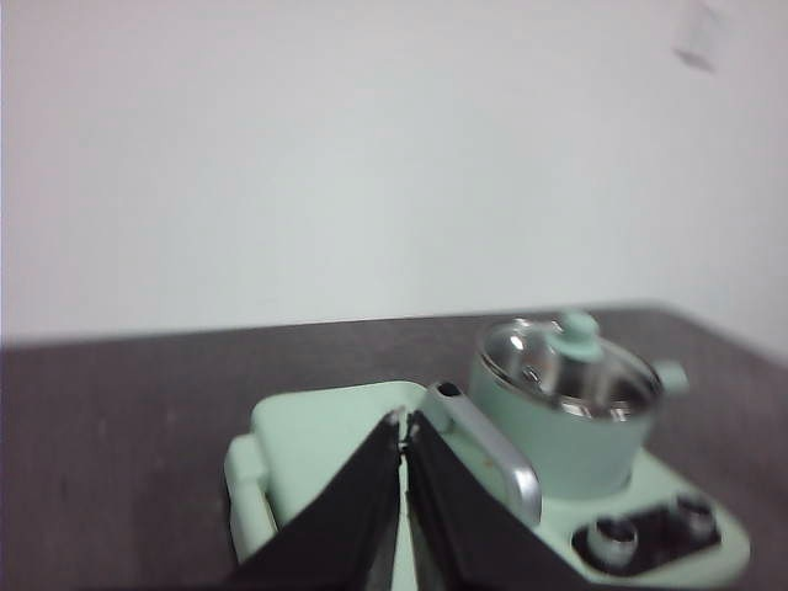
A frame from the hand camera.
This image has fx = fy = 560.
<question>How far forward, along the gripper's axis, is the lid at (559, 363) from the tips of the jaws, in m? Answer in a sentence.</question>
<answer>The approach depth from the fingertips to the lid at (559, 363) is about 0.321 metres.</answer>
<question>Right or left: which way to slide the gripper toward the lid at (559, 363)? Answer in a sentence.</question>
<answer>To grasp the lid at (559, 363), the jaws have to slide right.</answer>
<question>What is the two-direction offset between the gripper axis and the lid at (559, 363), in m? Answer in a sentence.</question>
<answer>To center the lid at (559, 363) on the tool axis, the gripper moves 0.132 metres right and 0.149 metres down.</answer>
